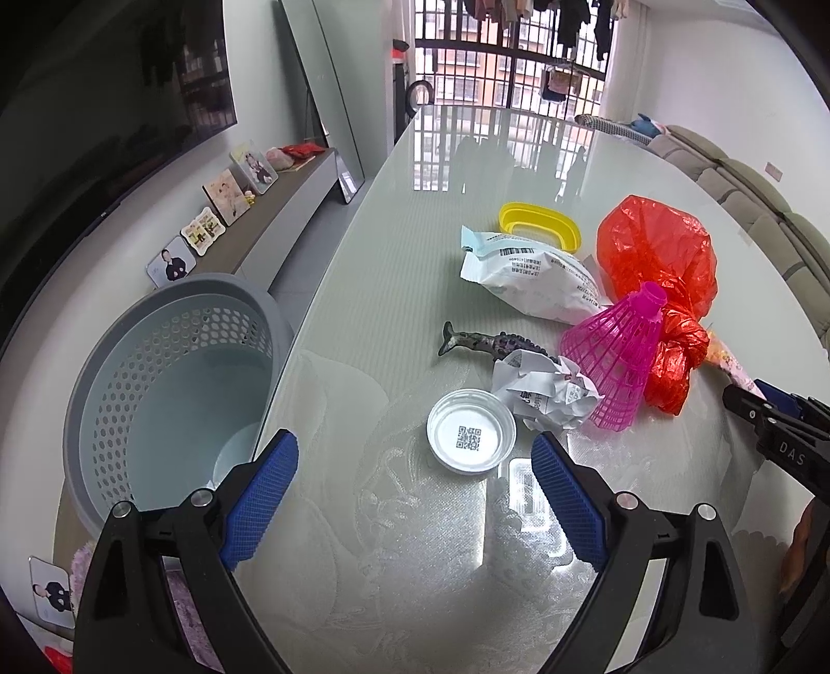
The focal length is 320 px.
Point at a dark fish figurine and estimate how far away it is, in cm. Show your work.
Pixel: (488, 342)
Endpoints: (443, 338), (543, 348)
Apparent span = √((543 - 443)² + (348 - 338)²) = 100 px
Actual span ≈ 5.4 cm
Depth = focal length × actual span / apparent span = 320 × 5.4 / 100 = 17.3 cm
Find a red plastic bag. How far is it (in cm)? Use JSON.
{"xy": [659, 270], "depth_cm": 15.4}
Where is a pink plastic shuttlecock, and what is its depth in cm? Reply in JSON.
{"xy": [618, 363], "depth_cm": 12.7}
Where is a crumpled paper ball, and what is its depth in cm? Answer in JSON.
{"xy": [545, 394], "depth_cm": 12.1}
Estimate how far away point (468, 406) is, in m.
0.15
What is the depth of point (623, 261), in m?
0.17
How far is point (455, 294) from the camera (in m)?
0.20
